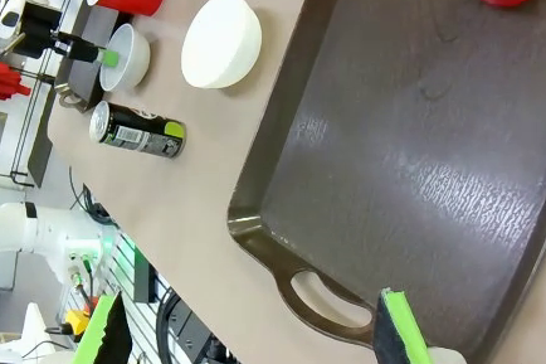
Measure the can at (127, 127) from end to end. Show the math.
Real size ≈ 12.2 cm
Endpoints: (90, 119), (184, 141)
Apparent size = √((184 − 90)² + (141 − 119)²) = 97 px
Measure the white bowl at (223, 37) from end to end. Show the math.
Real size ≈ 10.4 cm
Endpoints: (201, 87), (244, 1)
Apparent size = √((244 − 201)² + (87 − 1)²) = 96 px
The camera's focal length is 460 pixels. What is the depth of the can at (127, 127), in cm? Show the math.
Distance from the camera = focal length × real size / apparent size = 460 × 12.2 / 97 = 57.9 cm
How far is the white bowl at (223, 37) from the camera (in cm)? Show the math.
Distance from the camera = focal length × real size / apparent size = 460 × 10.4 / 96 = 49.8 cm
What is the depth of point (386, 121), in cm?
36.1
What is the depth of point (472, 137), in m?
0.302
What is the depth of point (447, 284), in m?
0.299
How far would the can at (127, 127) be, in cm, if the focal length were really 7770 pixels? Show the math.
Distance from the camera = focal length × real size / apparent size = 7770 × 12.2 / 97 = 977.3 cm
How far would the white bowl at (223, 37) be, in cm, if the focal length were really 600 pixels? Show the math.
Distance from the camera = focal length × real size / apparent size = 600 × 10.4 / 96 = 65.0 cm
